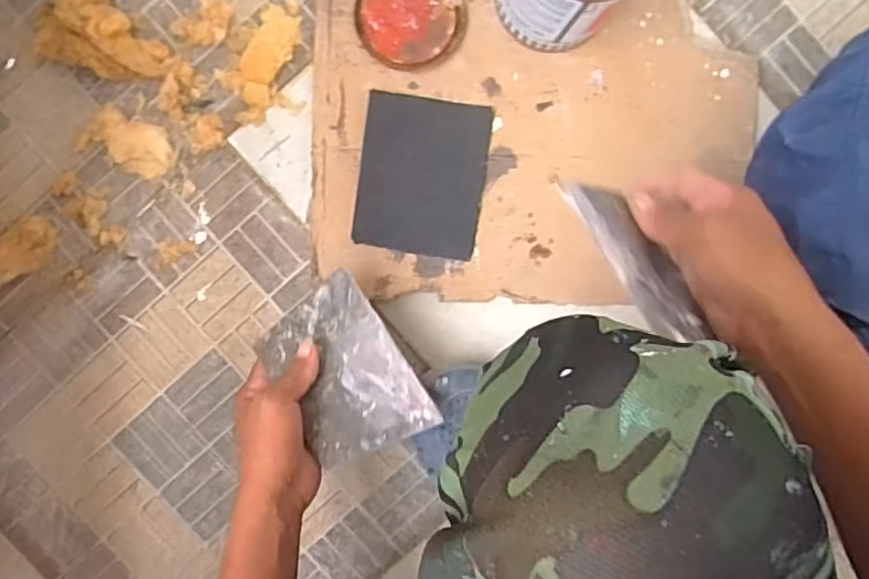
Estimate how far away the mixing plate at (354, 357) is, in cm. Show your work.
Endpoints: (299, 304), (390, 447)
Real size ~ 13.6 cm
Size in the image = sqrt((390 - 299)**2 + (447 - 304)**2) = 169 px
Focal length ~ 650 px
Depth = focal length * real size / size in the image = 650 * 13.6 / 169 = 52.3 cm
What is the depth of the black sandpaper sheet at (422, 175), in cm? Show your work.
Endpoints: (430, 97), (407, 254)
Real size ~ 13.9 cm
Size in the image = sqrt((430 - 407)**2 + (254 - 97)**2) = 159 px
Depth = focal length * real size / size in the image = 650 * 13.9 / 159 = 56.8 cm
